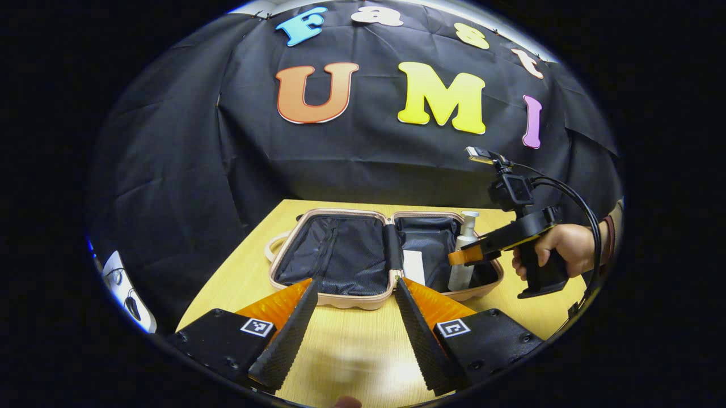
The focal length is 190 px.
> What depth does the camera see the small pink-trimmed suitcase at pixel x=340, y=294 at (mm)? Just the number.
239
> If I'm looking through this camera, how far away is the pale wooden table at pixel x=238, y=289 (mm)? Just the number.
254
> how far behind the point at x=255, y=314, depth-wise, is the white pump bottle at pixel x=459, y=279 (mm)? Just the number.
195
